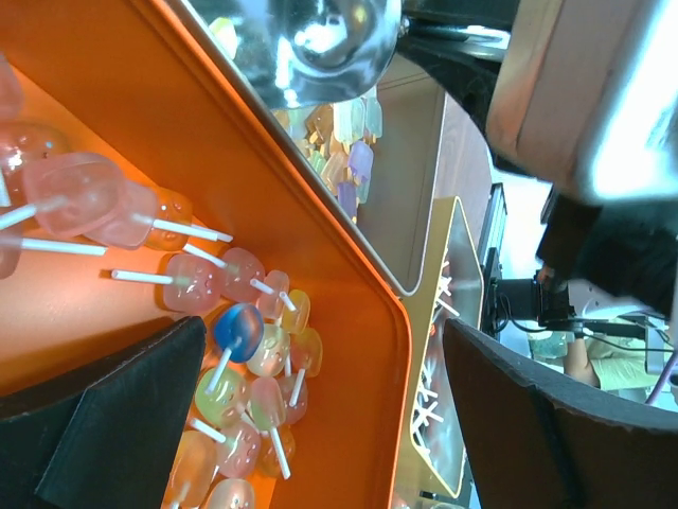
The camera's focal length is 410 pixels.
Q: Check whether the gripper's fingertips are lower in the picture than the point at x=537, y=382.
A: No.
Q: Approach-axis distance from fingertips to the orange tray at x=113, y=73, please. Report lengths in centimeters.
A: 2.0 cm along the approach axis.
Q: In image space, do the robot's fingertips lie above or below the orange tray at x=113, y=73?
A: In the image, the robot's fingertips are below the orange tray at x=113, y=73.
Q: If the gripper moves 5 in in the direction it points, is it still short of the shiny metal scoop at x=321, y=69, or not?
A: No.
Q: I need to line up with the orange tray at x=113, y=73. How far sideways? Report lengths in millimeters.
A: 49 mm left to line up with the orange tray at x=113, y=73.
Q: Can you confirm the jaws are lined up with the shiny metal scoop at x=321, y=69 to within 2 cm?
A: No.
